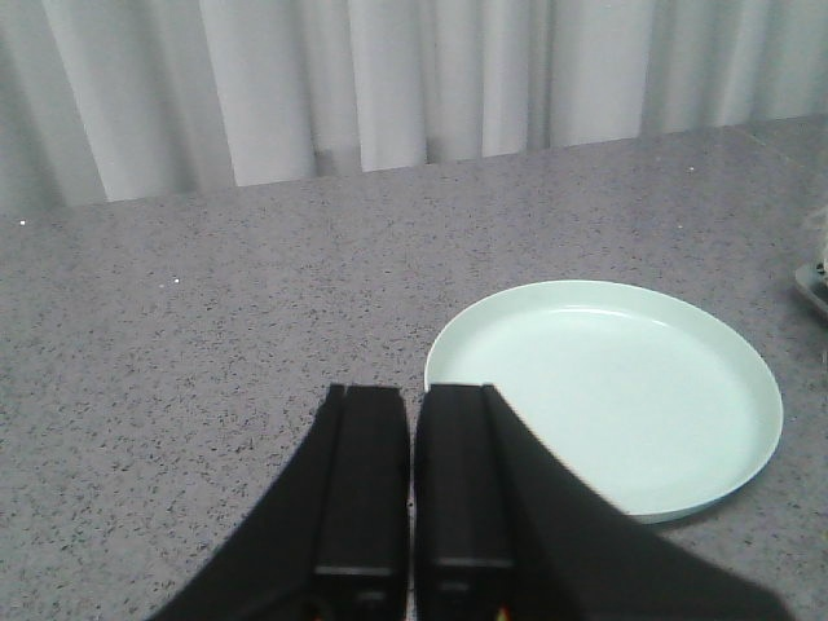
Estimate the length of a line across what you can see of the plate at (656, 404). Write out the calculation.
Real size ≈ 18.2 cm
Opposite edges: (485, 299), (758, 470)
Size in the image = √((758 − 485)² + (470 − 299)²) = 322 px
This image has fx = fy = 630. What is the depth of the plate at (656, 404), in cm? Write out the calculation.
Distance from the camera = focal length × real size ÷ size in the image = 630 × 18.2 ÷ 322 = 35.6 cm
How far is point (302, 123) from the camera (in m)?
0.65
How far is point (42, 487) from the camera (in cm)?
33.7
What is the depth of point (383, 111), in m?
0.64
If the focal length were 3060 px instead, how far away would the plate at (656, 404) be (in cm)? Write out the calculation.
Distance from the camera = focal length × real size ÷ size in the image = 3060 × 18.2 ÷ 322 = 173.0 cm
